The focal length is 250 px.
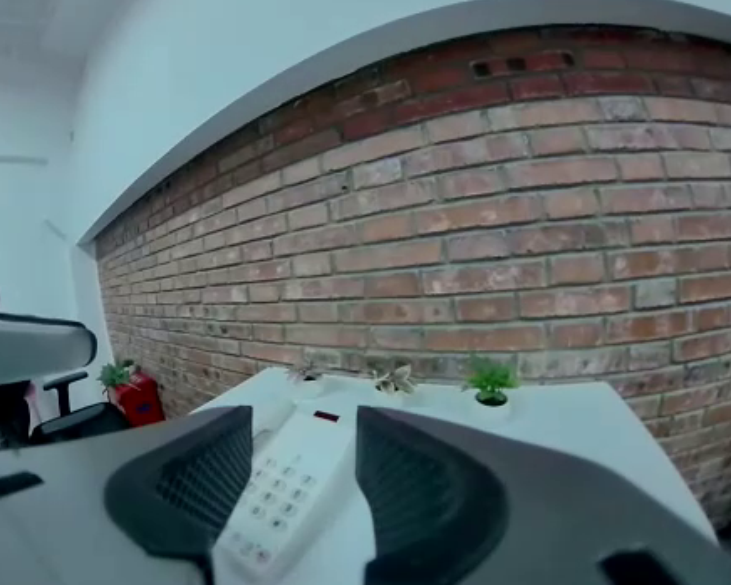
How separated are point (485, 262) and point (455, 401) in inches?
10.09

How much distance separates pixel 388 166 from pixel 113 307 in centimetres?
176.9

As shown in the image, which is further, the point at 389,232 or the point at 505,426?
the point at 389,232

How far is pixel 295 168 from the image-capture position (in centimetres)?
55.8

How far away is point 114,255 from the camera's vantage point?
1.001 metres

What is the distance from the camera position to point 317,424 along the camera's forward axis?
30.5cm

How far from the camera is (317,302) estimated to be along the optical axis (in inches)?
23.27

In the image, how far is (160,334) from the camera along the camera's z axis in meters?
0.888

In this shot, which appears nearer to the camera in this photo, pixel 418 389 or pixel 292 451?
pixel 292 451

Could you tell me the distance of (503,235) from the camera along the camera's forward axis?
448 millimetres

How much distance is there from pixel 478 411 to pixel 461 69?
614mm

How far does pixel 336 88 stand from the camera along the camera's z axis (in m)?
0.490

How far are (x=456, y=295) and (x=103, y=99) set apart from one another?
1845mm

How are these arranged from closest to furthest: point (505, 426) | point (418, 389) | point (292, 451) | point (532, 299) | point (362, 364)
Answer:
1. point (292, 451)
2. point (505, 426)
3. point (532, 299)
4. point (418, 389)
5. point (362, 364)

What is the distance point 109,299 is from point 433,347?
6.071 feet

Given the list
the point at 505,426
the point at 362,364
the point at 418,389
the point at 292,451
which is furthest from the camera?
the point at 362,364

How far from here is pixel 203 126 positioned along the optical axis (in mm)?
475

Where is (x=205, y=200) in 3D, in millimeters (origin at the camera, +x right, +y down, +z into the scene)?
(-502, -301, 673)

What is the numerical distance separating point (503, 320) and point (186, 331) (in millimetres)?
991

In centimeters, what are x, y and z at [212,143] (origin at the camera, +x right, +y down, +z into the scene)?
(-42.0, -43.6, 56.9)

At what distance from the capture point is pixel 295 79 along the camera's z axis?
41.5 cm

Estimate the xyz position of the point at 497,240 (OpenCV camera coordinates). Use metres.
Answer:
(0.242, -0.092, 0.453)

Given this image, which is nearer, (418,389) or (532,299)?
(532,299)
